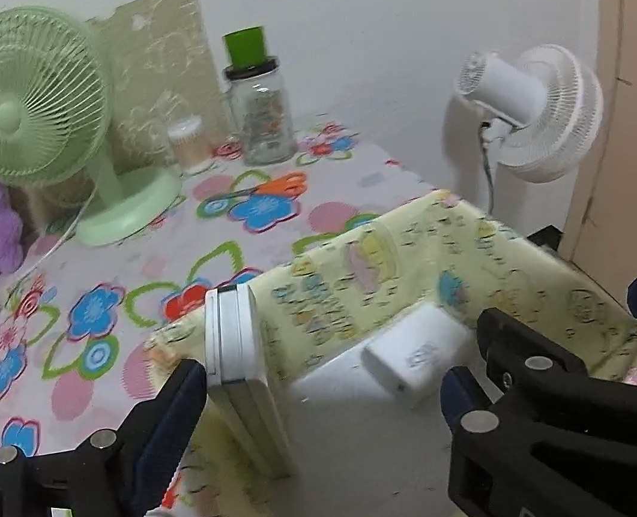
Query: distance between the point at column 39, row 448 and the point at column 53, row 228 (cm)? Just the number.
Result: 40.4
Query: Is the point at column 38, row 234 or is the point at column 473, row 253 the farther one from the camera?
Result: point at column 38, row 234
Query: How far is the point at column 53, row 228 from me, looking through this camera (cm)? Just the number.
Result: 49.5
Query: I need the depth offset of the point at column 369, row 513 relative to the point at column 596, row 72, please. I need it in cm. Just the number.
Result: -59.4
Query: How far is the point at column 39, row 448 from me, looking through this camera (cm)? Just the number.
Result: 21.6
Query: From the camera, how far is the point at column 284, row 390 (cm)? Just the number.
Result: 22.5
